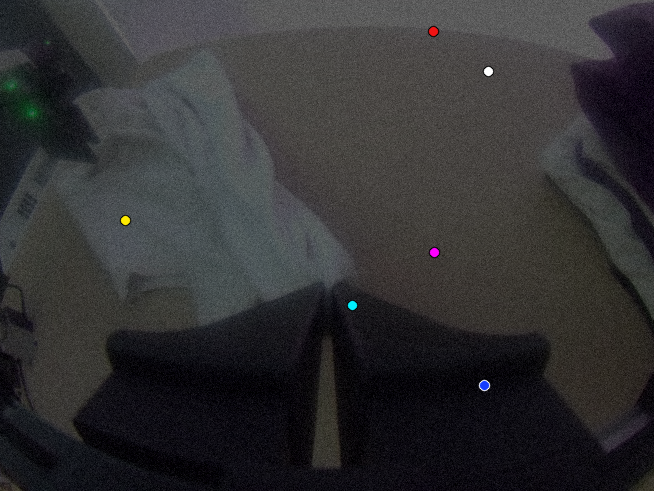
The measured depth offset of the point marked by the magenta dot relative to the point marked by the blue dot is 18.3 centimetres.
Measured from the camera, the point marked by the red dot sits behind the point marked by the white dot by 5.4 centimetres.
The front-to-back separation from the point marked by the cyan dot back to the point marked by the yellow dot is 22.5 centimetres.
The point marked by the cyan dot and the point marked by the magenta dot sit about 16.7 centimetres from each other.
